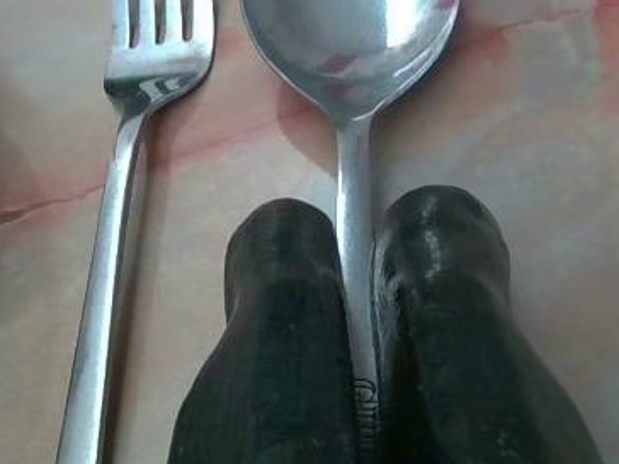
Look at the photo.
<question>Quick one: depth of the fork at (135, 141), in cm?</question>
<answer>11.7 cm</answer>
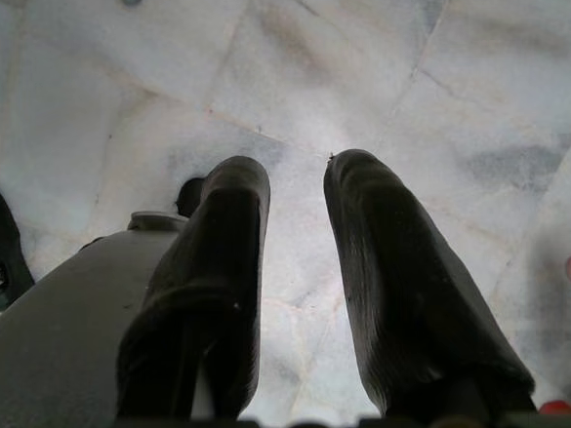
<question>Quick one: depth of the tiled floor at (345, 64), in cm?</question>
<answer>60.6 cm</answer>
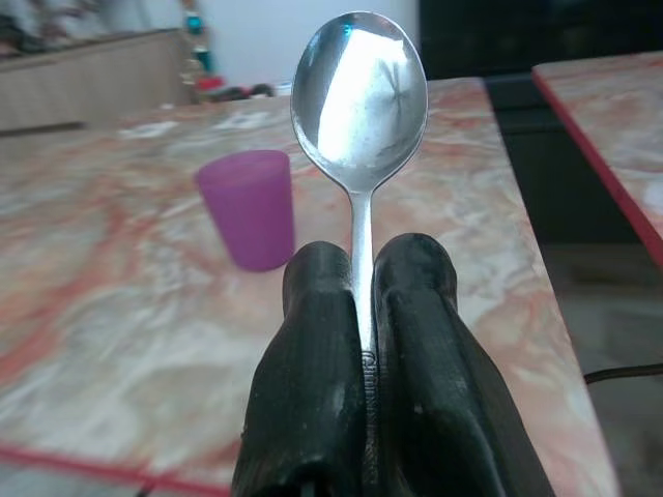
<question>Quick one: depth of the spot at (53, 233), in cm?</question>
<answer>41.6 cm</answer>
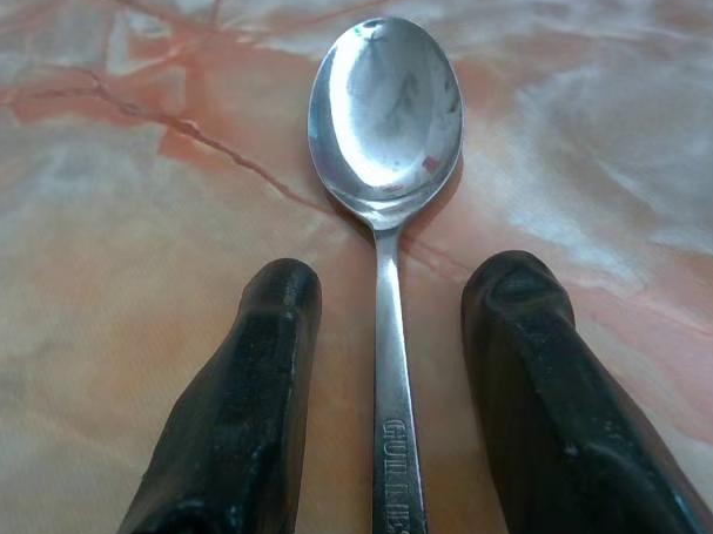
<question>Quick one: depth of the spot at (436, 484), in cm?</question>
<answer>8.0 cm</answer>
